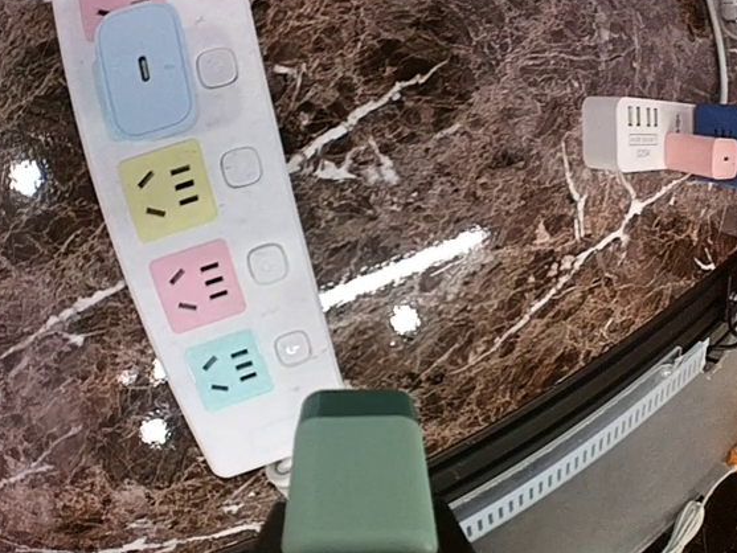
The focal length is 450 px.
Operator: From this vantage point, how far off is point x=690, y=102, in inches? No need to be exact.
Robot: 12 inches
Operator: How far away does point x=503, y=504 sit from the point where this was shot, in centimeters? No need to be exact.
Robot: 35 centimeters
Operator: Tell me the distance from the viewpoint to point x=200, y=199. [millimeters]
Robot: 171 millimeters
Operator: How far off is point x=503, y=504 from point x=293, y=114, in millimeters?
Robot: 343 millimeters
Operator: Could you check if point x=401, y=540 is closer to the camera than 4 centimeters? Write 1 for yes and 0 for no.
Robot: 0
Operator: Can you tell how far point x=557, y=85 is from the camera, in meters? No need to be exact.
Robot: 0.25 meters
